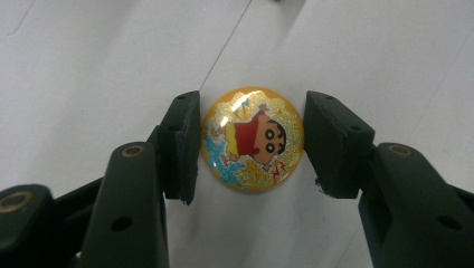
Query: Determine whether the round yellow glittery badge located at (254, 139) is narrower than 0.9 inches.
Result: no
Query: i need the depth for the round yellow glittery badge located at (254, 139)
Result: about 3.6 inches
